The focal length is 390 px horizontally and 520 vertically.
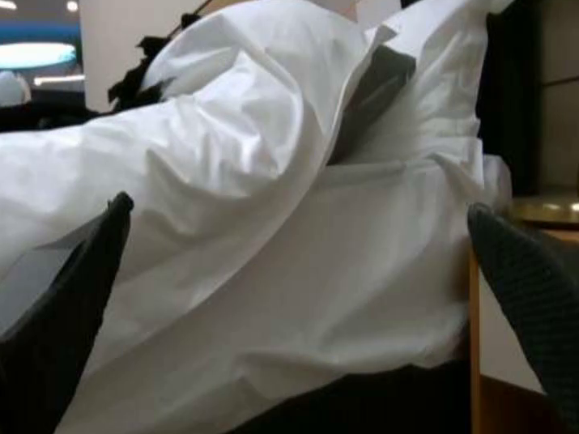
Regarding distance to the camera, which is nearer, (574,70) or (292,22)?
(292,22)

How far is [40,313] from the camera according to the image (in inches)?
3.09

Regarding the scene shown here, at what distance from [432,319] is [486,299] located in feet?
0.243

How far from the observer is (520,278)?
4.02 inches

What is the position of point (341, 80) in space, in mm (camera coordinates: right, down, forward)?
(58, -115, 452)

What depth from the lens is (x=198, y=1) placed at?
1.536 meters

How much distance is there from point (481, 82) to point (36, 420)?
2.523ft

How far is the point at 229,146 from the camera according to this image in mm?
336

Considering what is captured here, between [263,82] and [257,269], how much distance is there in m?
0.147

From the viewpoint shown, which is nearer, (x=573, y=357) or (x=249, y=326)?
(x=573, y=357)

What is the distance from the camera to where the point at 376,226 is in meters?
0.470

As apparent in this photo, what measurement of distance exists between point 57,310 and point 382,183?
0.443 m

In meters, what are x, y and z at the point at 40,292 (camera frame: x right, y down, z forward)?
(-0.053, 0.012, 0.082)

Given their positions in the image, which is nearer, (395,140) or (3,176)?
(3,176)

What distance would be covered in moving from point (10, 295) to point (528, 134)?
0.792 meters

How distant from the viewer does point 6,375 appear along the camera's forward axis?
0.070 metres

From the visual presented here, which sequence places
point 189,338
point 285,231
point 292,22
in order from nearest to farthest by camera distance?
1. point 189,338
2. point 285,231
3. point 292,22

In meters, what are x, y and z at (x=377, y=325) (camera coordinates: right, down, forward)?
(0.098, 0.092, 0.447)

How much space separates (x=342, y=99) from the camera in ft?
1.427

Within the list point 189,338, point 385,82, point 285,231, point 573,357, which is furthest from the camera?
point 385,82

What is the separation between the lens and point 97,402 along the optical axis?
0.822ft

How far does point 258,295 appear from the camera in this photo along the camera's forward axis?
34.5 cm

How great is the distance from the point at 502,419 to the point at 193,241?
0.507 metres
